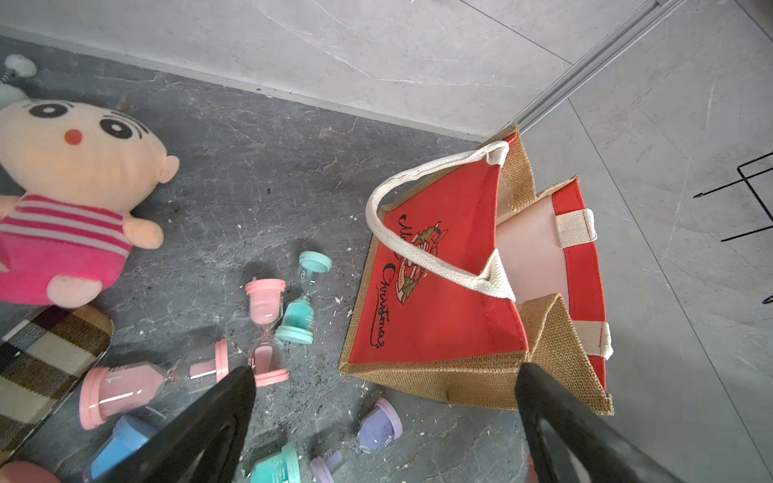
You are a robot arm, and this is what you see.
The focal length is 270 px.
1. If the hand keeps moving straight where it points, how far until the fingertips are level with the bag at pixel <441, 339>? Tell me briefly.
It's 110 mm.
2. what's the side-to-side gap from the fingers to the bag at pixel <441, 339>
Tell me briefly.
49 mm to the right.
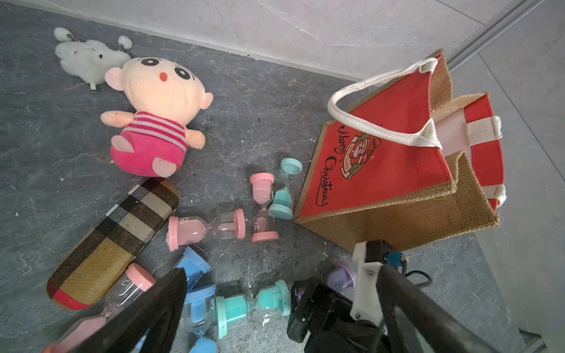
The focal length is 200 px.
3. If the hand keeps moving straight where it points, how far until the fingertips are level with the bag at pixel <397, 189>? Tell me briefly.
It's 131 mm.
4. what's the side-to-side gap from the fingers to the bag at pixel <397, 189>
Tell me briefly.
133 mm to the right.
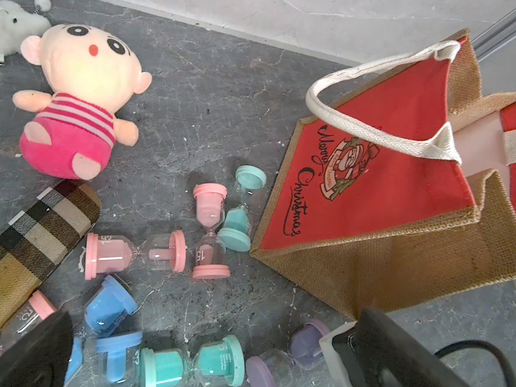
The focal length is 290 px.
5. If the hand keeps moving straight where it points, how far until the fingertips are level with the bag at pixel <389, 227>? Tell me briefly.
It's 139 mm.
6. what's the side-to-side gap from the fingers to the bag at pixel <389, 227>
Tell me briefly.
149 mm to the right.
